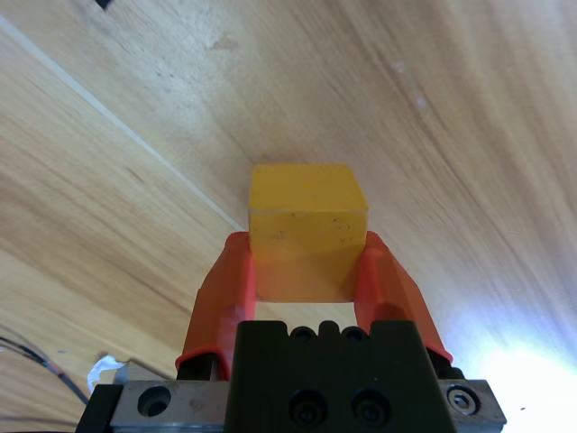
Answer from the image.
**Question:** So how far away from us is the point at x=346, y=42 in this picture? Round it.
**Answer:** 14 cm

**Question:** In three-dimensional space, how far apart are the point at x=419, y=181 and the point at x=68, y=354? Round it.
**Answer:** 22 cm

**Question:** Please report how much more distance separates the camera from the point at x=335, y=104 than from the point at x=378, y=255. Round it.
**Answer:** 3 cm

